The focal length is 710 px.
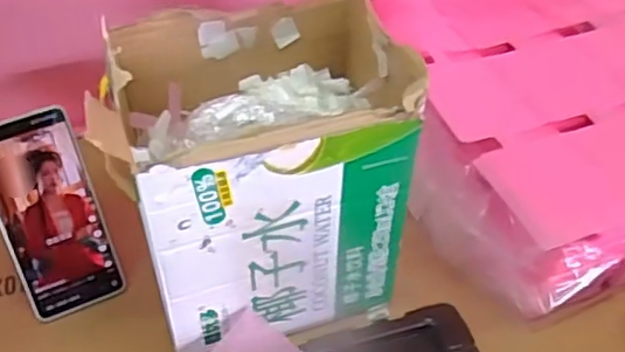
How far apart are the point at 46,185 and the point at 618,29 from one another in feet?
1.648

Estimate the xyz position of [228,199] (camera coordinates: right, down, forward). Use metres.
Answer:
(-0.052, 0.014, 0.432)

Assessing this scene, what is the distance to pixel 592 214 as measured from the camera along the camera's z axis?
494 mm

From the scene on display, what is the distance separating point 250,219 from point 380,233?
107mm

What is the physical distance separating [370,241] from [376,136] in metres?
0.104

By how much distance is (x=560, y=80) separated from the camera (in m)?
0.599

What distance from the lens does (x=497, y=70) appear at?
1.972 feet

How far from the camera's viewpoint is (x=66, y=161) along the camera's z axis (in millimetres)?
545

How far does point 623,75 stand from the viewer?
60.4 cm

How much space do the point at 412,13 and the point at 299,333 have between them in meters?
0.303

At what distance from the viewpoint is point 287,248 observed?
0.488m

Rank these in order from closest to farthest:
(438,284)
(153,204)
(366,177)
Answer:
1. (153,204)
2. (366,177)
3. (438,284)

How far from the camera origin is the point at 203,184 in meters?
0.418

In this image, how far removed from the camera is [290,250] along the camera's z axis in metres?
0.491

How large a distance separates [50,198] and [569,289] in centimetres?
40.3

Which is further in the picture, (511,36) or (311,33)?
(511,36)

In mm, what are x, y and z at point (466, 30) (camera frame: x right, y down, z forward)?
(135, -127, 645)

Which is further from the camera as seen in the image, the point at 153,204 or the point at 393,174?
the point at 393,174

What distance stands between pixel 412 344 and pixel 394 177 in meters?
0.156

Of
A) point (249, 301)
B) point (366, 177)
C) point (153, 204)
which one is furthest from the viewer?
point (249, 301)

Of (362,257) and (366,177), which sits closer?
(366,177)

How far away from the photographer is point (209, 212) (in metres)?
0.435

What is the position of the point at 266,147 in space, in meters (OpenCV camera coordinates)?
(-0.027, -0.016, 0.419)
